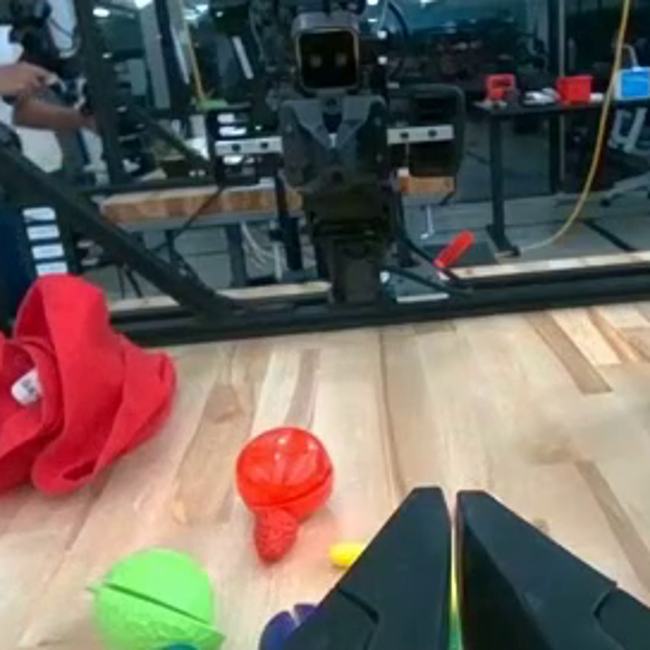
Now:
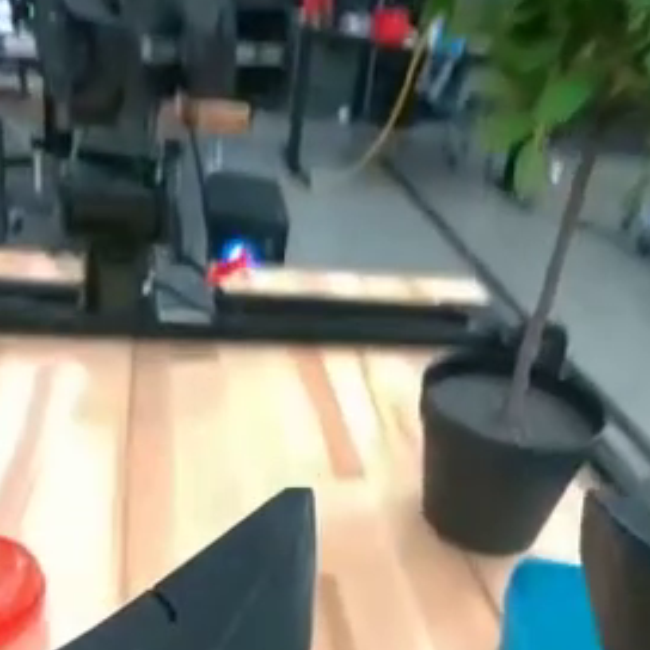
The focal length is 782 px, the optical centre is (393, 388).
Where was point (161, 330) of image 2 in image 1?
[401, 313]
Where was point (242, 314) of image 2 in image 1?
[472, 290]
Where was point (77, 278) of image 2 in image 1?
[324, 288]
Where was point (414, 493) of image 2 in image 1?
out of view
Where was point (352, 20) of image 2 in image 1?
[536, 97]
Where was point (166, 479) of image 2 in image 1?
[423, 409]
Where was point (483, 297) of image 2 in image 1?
out of view
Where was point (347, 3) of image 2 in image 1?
[529, 85]
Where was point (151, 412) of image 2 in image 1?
[402, 369]
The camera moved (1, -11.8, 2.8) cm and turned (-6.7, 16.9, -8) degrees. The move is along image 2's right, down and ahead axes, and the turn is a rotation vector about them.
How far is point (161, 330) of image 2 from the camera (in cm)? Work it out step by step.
Match in image 1: (401, 313)
Lens distortion: small
Corrected for the turn = (401, 313) rotated by (6.7, -16.9, 8) degrees = (181, 199)
Parallax in y = 199 − 330 = -131 px
Pixels from centre = 199 − 388 = -189 px
Depth = (focal length × move down − pixels from centre × move ahead) ÷ parallax = (782 × (-11.8) − (-189) × 2.8) ÷ (-131) = (-9227.6 − (-529.2)) ÷ (-131) = -8698.4 ÷ (-131) = 66.4 cm
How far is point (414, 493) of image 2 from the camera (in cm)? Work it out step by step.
Match in image 1: out of view, so can't triangulate
Estimated depth ≈ 54.9 cm
